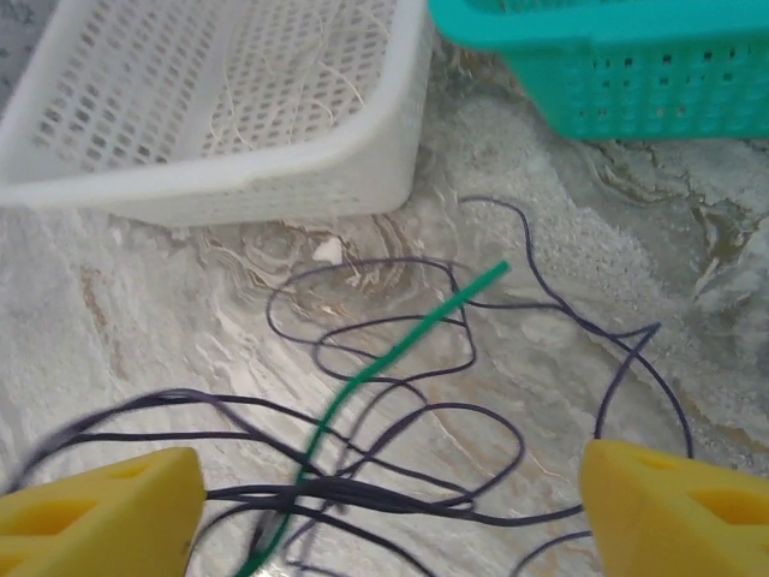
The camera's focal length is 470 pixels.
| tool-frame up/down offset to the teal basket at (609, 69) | 72 millimeters up. |
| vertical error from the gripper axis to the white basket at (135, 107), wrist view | 48 millimeters up. |
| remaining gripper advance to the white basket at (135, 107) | 288 millimeters. |
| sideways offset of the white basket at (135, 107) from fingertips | 180 millimeters to the left. |
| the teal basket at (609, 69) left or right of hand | Right. |
